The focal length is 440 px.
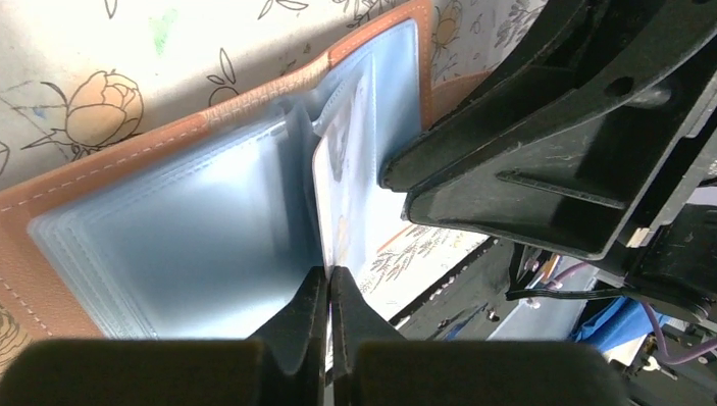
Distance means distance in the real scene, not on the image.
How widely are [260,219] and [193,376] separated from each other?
0.101 metres

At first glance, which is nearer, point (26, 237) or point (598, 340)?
point (26, 237)

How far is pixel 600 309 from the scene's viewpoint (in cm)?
79.6

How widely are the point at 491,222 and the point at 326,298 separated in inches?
3.11

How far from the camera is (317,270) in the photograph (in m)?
0.136

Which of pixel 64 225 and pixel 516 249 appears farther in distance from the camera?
pixel 516 249

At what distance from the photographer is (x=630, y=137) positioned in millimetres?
158

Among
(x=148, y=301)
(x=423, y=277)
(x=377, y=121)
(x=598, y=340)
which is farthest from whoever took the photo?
(x=598, y=340)

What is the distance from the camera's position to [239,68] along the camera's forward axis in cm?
12.2

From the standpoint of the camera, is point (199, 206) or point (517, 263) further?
point (517, 263)

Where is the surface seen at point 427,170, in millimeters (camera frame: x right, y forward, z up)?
(29, 186, 13)

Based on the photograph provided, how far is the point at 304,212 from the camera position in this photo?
14.3 cm

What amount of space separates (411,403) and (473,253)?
28.6 centimetres

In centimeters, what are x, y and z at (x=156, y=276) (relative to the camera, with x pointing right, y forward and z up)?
(-5.3, 11.2, -1.9)

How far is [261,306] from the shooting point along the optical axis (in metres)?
0.144

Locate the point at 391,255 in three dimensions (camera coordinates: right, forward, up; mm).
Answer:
(16, 223, -27)

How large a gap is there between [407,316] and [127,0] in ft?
0.722

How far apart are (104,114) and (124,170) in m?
0.014

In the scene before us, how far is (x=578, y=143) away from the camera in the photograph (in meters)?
0.158

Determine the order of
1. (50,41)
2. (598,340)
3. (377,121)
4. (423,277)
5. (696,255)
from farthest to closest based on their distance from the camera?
(598,340), (696,255), (423,277), (377,121), (50,41)

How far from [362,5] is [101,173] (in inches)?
3.85

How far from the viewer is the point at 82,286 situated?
3.92 inches

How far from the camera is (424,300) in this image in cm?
27.6
